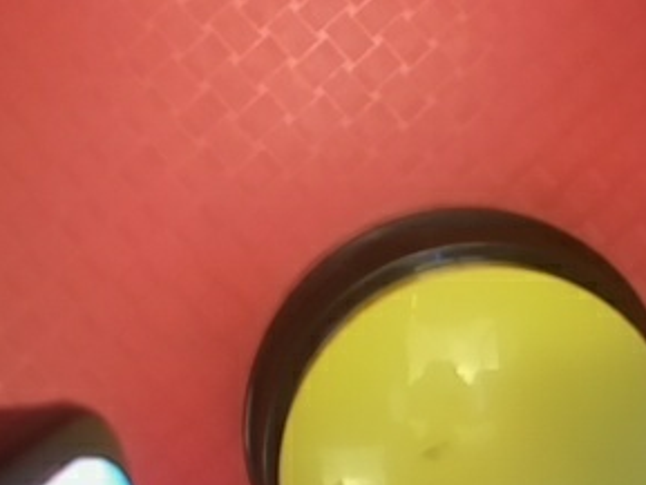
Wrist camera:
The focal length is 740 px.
Where in the image do you see the yellow button, and how far from the camera (in centimetres)?
477,463, 12.3 centimetres
Distance between point 293,331 and point 48,267 please
Use centimetres.
roughly 5.7 centimetres
